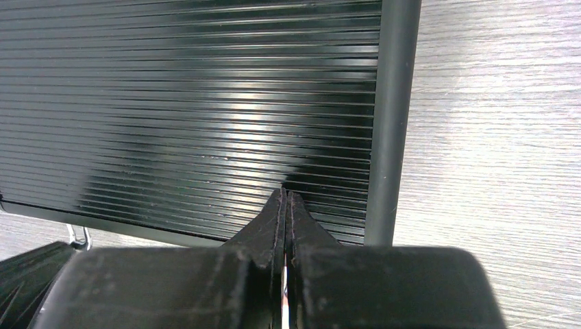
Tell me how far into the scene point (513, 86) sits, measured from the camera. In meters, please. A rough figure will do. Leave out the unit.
0.16
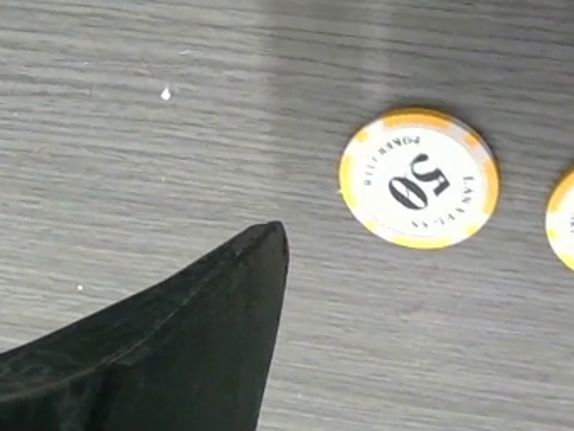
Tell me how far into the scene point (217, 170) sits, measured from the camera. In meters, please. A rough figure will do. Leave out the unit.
0.20
